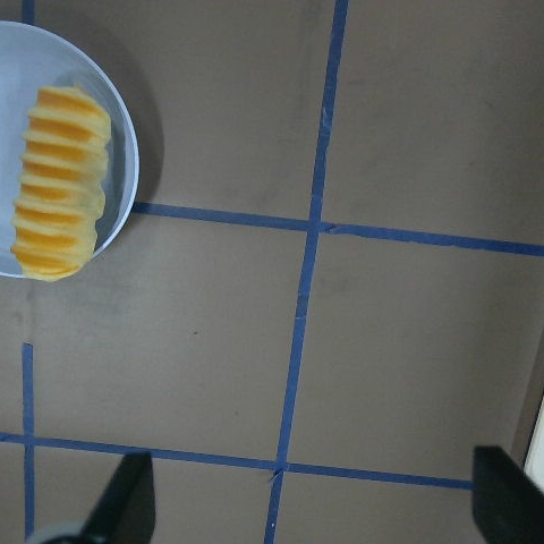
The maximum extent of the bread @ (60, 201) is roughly 15 centimetres.
